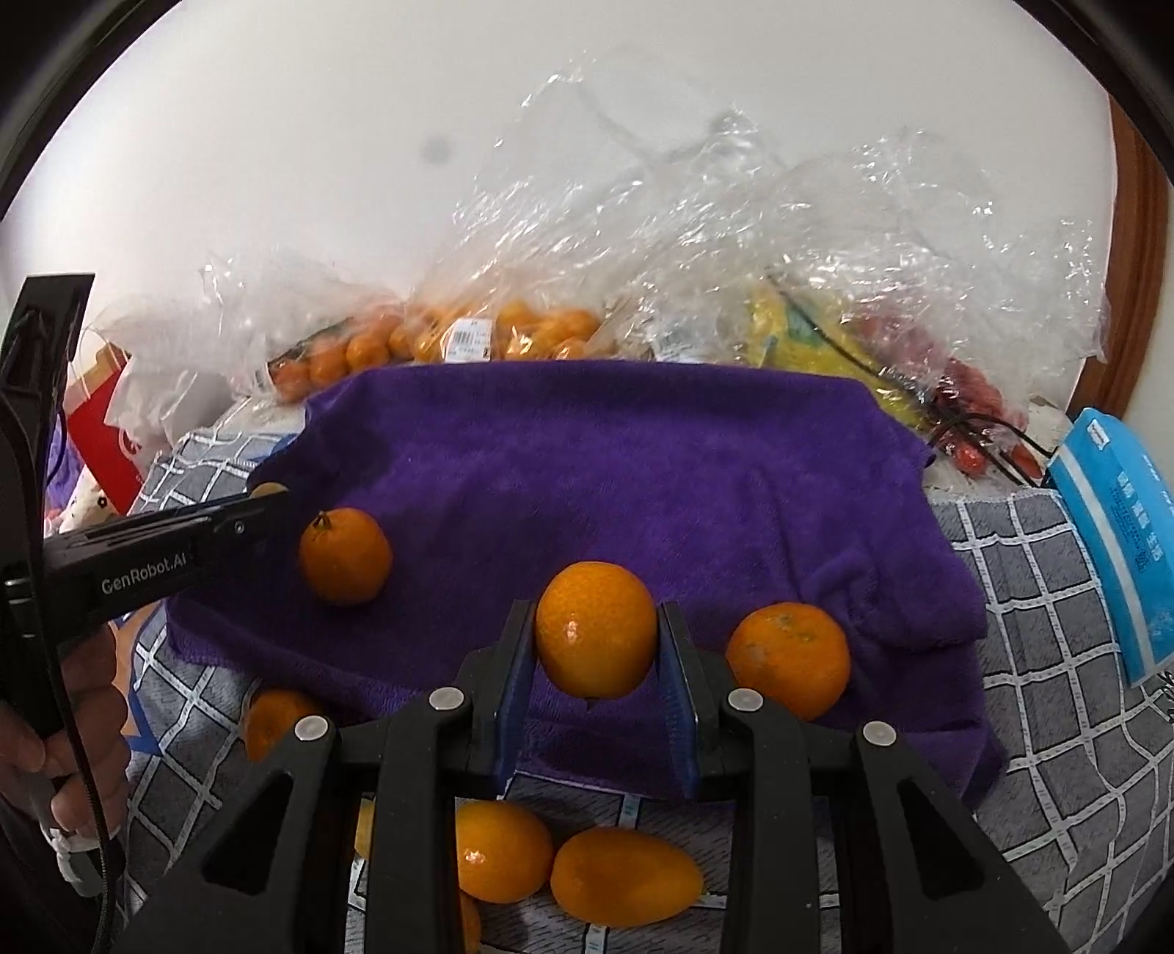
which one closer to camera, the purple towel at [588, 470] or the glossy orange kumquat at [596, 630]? The glossy orange kumquat.
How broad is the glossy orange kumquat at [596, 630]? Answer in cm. 3.0 cm.
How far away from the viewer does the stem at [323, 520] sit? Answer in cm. 16.9 cm.
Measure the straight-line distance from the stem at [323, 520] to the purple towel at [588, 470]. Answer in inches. 5.2 in.
